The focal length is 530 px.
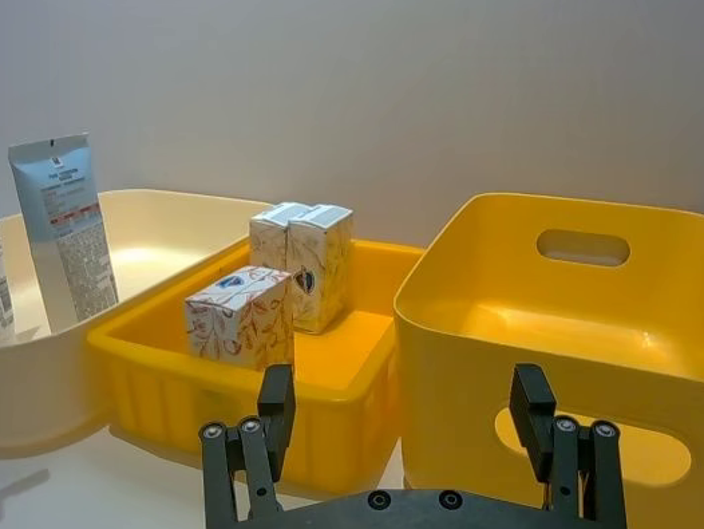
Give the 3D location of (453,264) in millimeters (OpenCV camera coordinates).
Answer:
(82, 0, 422)

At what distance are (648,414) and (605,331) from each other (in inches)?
11.24

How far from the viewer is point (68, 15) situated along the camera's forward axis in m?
0.61

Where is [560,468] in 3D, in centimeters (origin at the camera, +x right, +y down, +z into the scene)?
(5.4, 5.3, 13.4)

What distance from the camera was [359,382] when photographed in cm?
27.7

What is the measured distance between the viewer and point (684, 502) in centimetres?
21.9

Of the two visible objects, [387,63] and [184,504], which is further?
[387,63]

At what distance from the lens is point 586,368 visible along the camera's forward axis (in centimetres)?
20.8

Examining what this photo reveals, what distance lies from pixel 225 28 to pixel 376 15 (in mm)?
162

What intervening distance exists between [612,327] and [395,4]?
351 mm

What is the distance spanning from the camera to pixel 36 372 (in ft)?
1.01

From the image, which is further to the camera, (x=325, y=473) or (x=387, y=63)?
(x=387, y=63)

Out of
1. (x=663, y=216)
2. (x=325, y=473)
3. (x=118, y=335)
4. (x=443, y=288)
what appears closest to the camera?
(x=325, y=473)

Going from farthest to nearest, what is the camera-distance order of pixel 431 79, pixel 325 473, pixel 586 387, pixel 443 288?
pixel 431 79
pixel 443 288
pixel 325 473
pixel 586 387

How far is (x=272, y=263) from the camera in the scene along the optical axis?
0.45 meters

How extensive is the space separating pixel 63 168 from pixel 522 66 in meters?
0.37

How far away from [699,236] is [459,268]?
197 mm

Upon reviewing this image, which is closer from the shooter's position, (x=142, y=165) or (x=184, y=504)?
(x=184, y=504)

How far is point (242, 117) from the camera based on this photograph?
0.57 m

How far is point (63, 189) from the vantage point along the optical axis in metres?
0.37

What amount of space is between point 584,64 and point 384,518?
1.398 feet

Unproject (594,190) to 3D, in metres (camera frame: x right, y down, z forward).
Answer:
(0.214, -0.065, 0.456)

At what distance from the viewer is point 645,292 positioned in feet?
1.50
